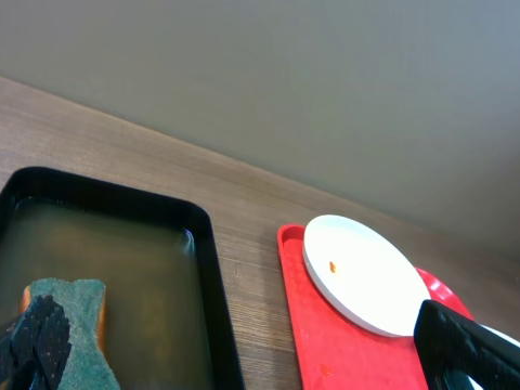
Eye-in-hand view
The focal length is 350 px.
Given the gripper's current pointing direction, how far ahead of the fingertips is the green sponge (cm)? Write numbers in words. twelve centimetres
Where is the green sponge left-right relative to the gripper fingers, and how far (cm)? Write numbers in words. left eleven centimetres
